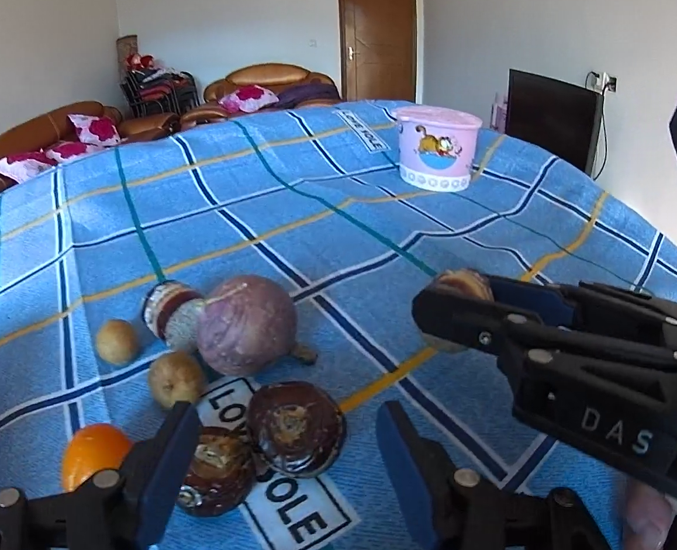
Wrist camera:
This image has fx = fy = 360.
Q1. the camera and the spot at pixel (121, 109) more than 710 centimeters apart?
A: Yes
B: No
A1. B

Q2. What's the distance from my viewpoint to the spot at pixel (407, 199)?
A: 14.5 centimeters
B: 22.7 centimeters
C: 35.5 centimeters
D: 9.3 centimeters
A2. C

Q3. I'd like the distance from the camera to the spot at pixel (82, 71).
A: 142.1 centimeters
B: 247.0 centimeters
A3. B

Q4. Give the depth of the spot at pixel (262, 390) relative to the camera.
A: 13.5 centimeters
B: 8.1 centimeters
A4. A

Q5. Is the spot at pixel (318, 464) less than 9 centimeters away from where the picture was taken?
A: Yes
B: No
A5. B

